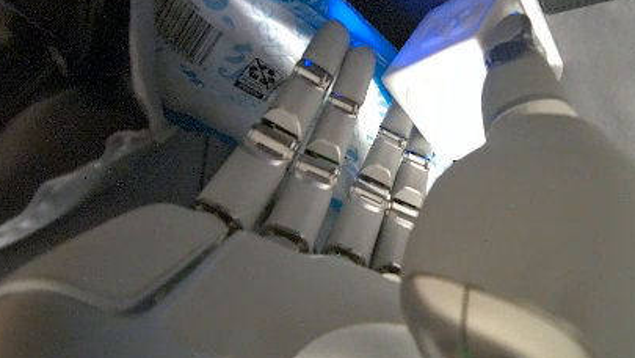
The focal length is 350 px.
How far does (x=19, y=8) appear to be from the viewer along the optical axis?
0.488 feet

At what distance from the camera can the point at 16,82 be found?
148 mm

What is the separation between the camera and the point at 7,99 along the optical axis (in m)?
0.142

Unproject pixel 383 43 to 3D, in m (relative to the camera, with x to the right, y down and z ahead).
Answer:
(0.034, -0.063, 0.171)

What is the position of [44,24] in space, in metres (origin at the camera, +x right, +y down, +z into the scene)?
(-0.097, -0.052, 0.149)

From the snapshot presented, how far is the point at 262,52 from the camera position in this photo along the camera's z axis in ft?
0.613

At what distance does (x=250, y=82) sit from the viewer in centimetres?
20.5

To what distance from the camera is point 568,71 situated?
0.120 meters

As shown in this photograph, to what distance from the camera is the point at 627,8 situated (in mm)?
91

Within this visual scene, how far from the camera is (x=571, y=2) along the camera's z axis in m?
0.101

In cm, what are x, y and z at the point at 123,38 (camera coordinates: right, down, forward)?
(-6.9, -4.8, 14.3)

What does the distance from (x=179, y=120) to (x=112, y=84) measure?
0.067m

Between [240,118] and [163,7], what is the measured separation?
69mm

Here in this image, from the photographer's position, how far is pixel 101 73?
16.2 centimetres
